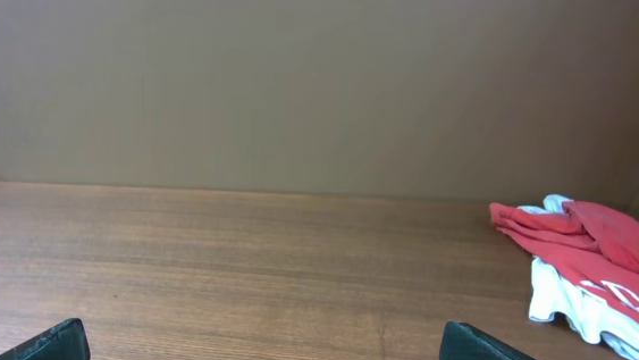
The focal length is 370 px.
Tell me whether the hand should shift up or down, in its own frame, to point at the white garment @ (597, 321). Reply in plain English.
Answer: You'd move down.
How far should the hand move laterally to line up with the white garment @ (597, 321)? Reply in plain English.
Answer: About 30.2 cm right.
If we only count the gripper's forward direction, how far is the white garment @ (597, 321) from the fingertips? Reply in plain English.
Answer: 19.4 cm in the pointing direction.
